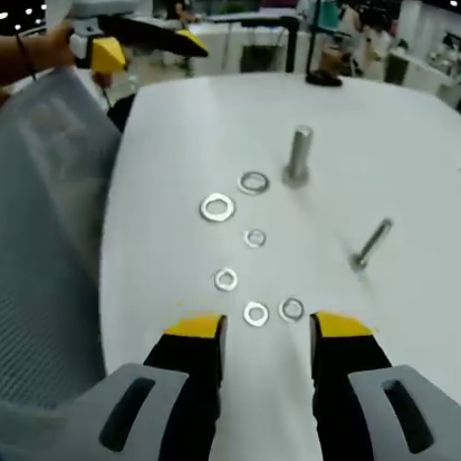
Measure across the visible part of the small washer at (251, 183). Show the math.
Actual size ~ 3.5 cm
Endpoints: (238, 183), (269, 183)
Size in pixels = 269 - 238 = 31 px
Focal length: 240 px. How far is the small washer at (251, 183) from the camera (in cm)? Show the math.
Distance from the camera = focal length * actual size / size in pixels = 240 * 3.5 / 31 = 27.1 cm
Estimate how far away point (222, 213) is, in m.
0.227
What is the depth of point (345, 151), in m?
0.324
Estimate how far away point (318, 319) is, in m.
0.095
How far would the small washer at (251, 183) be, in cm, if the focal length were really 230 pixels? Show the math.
Distance from the camera = focal length * actual size / size in pixels = 230 * 3.5 / 31 = 26.0 cm
